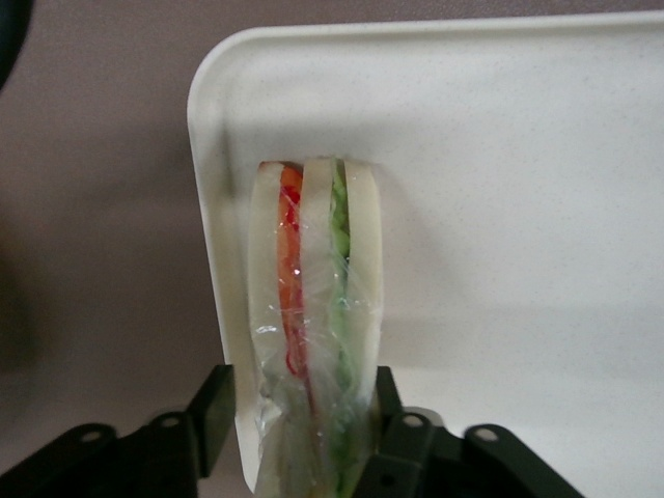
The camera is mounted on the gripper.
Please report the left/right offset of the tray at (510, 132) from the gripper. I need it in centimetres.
Right by 8.1 centimetres.
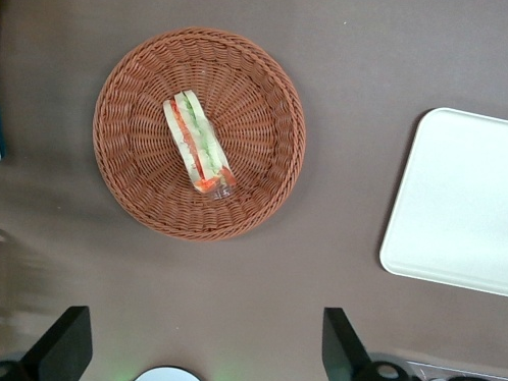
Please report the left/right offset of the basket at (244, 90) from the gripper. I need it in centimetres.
Right by 2.2 centimetres.
